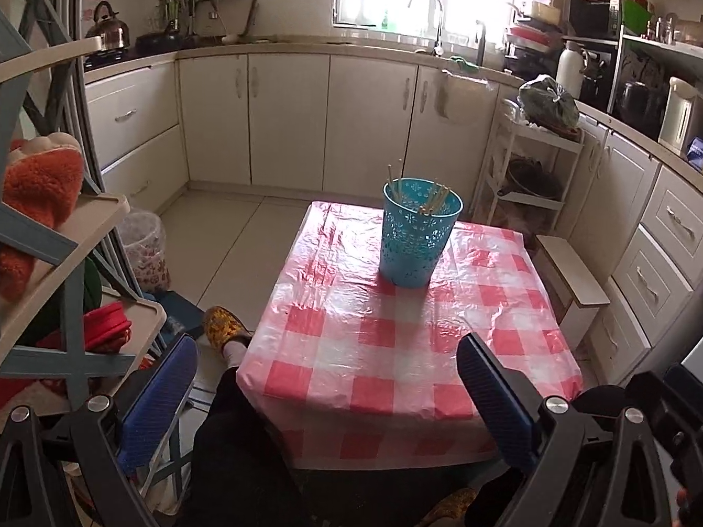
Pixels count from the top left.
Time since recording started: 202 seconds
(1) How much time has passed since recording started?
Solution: 202 seconds have passed since recording started.
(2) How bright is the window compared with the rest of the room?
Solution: The window is much brighter than the rest of the room and looks washed out.
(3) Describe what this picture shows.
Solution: It shows a kitchen with pale cabinets around the walls and a small table with a checked cover in the middle, seen from between two gripper fingers.
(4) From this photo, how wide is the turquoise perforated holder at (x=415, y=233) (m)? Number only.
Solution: 0.114
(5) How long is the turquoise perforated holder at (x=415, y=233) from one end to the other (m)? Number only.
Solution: 0.196
